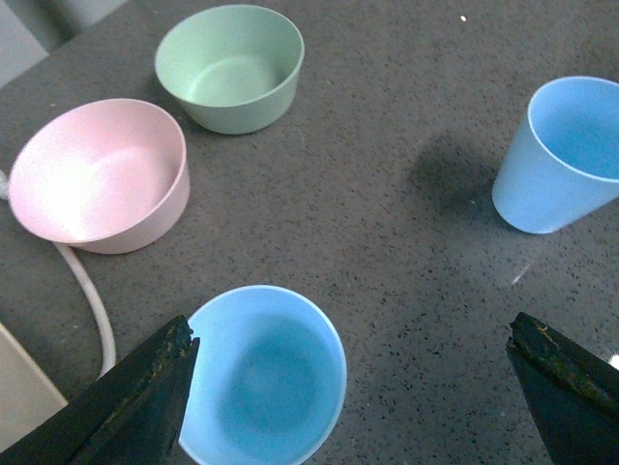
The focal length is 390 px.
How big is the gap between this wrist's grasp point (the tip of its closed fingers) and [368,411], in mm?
155

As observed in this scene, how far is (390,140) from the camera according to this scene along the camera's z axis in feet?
1.039

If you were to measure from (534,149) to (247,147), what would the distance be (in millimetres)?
208

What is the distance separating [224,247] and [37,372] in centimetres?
13.5

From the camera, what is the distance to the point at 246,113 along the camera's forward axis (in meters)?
0.293

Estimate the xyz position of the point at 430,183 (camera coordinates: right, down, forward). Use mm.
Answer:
(94, -42, 297)

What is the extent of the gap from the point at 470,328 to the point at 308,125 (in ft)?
0.665

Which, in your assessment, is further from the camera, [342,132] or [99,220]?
[342,132]

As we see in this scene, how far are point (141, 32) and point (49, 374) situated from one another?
0.334 meters

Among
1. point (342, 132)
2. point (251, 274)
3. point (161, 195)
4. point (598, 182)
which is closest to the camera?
point (598, 182)

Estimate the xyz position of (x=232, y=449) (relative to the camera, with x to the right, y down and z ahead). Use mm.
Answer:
(-37, 101, 184)

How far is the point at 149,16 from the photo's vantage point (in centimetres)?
40.5

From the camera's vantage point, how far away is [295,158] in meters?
0.314

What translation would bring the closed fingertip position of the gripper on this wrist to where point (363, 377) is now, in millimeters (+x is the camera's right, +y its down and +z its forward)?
(24, 65, 137)

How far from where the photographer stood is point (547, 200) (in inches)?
9.08

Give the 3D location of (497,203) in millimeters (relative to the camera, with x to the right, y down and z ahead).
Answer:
(135, -24, 276)

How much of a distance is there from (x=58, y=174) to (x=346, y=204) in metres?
0.219

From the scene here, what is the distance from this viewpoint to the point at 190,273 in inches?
10.75

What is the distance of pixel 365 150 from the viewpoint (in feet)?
1.029

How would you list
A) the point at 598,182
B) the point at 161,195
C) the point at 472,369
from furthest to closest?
the point at 161,195
the point at 472,369
the point at 598,182

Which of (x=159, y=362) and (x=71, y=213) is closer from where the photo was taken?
(x=159, y=362)

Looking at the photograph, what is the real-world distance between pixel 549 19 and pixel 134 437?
0.472m

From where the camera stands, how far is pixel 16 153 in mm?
328

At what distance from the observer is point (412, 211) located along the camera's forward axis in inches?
11.31

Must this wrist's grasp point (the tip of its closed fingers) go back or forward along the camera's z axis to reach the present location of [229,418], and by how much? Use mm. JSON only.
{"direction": "forward", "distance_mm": 115}

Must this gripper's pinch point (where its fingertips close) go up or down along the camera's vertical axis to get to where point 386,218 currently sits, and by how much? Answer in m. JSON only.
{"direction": "up", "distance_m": 0.036}

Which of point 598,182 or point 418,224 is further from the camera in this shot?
point 418,224
